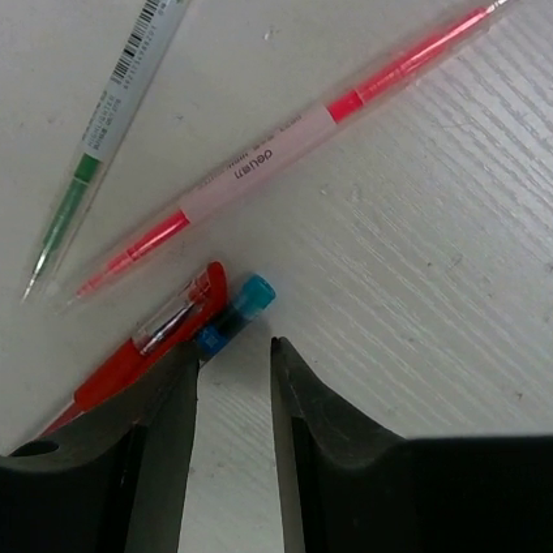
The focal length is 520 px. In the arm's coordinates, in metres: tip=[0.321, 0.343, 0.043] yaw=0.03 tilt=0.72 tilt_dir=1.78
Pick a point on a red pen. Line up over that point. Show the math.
Red pen: pixel (178, 321)
Going straight down, the gripper lands at: (239, 340)
Gap right in the image ≈ -0.019 m
Gap up in the image ≈ 0.007 m
Image right, in the arm's axes = (cos(yaw), sin(yaw)) = (cos(0.03), sin(0.03)) = (1.000, 0.030)
Image up, in the arm's axes = (-sin(yaw), cos(yaw)) = (-0.030, 1.000)
Move = gap right · image right + gap up · image up = -0.019 · (1.000, 0.030) + 0.007 · (-0.030, 1.000) = (-0.019, 0.006) m
New position = tip + move = (0.321, 0.343) + (-0.019, 0.006) = (0.302, 0.349) m
Length of the move = √((-0.019)² + 0.006²) = 0.01992 m
Lined up already (within 0.02 m)? 0.01992 < 0.02, so yes
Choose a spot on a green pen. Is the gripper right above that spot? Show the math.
Green pen: pixel (163, 11)
Going straight down, the gripper lands at: (239, 340)
Gap right in the image ≈ -0.018 m
Gap up in the image ≈ 0.094 m
Image right, in the arm's axes = (cos(yaw), sin(yaw)) = (cos(0.03), sin(0.03)) = (1.000, 0.030)
Image up, in the arm's axes = (-sin(yaw), cos(yaw)) = (-0.030, 1.000)
Move = gap right · image right + gap up · image up = -0.018 · (1.000, 0.030) + 0.094 · (-0.030, 1.000) = (-0.021, 0.093) m
New position = tip + move = (0.321, 0.343) + (-0.021, 0.093) = (0.300, 0.436) m
Length of the move = √((-0.021)² + 0.093²) = 0.095 m
Lined up (within 0.02 m)? 0.095 ≥ 0.02, so no
